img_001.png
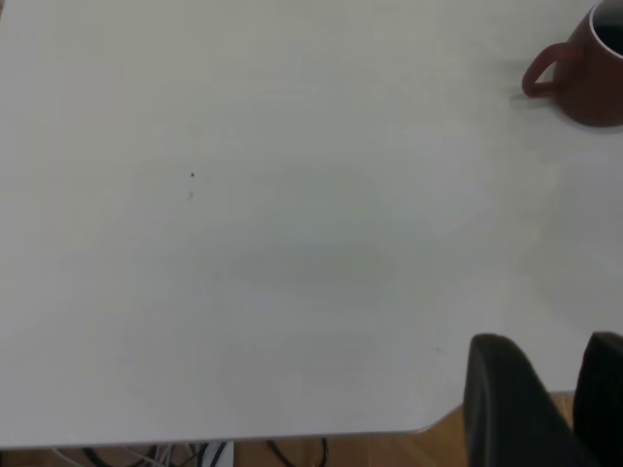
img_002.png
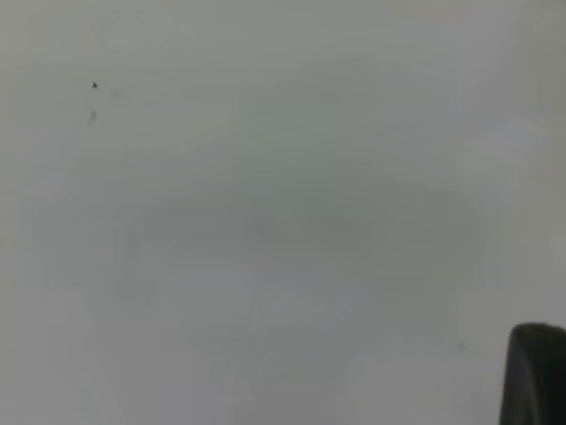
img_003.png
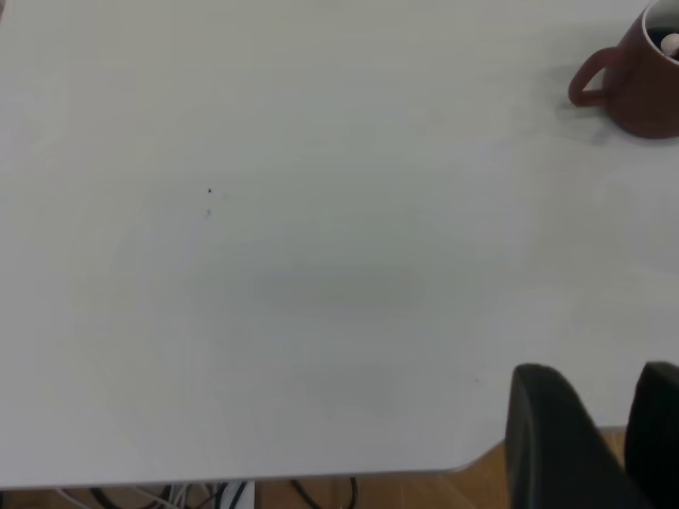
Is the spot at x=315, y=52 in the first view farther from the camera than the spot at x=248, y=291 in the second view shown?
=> yes
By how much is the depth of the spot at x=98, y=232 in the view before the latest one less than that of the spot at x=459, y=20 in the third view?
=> 0.115m
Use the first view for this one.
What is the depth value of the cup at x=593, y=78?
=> 0.510m
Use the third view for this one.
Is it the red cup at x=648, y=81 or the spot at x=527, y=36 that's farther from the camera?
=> the spot at x=527, y=36
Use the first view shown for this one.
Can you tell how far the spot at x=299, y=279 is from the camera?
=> 0.501m
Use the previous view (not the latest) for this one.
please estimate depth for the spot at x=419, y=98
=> 0.536m
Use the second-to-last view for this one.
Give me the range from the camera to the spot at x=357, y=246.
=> 0.498m
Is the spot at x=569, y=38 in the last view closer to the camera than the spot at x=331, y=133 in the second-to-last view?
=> no
